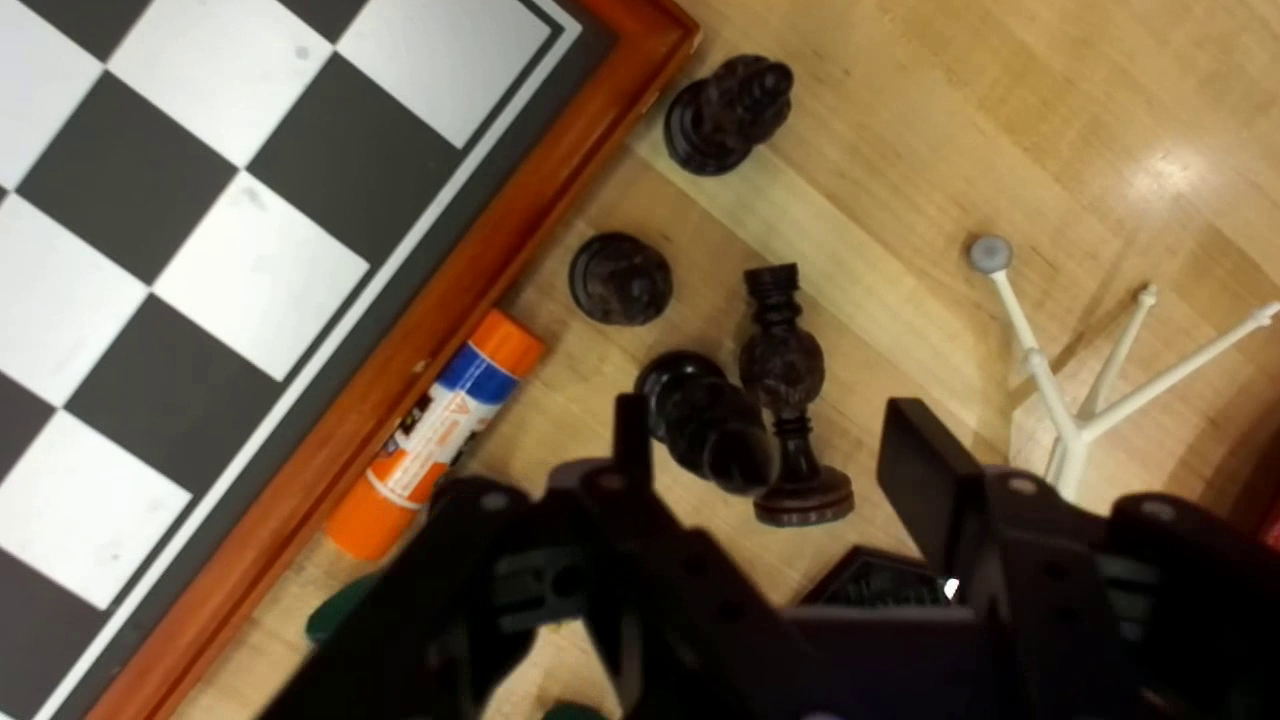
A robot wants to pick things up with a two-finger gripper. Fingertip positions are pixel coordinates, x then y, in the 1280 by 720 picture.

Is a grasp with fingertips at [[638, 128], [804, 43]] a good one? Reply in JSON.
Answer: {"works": true}

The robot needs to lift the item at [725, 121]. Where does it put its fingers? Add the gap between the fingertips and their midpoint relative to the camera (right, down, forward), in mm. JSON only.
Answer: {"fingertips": [[697, 29], [776, 180]], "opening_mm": 42, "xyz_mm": [24, -65, 186]}

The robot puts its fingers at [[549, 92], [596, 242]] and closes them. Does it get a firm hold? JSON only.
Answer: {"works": false, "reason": "finger_hits_object"}

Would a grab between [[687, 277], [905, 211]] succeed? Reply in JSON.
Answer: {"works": false, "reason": "misses"}

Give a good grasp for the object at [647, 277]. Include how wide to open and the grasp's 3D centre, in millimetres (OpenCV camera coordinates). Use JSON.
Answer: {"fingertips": [[598, 357], [644, 204]], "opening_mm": 43, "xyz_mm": [-5, -22, 200]}

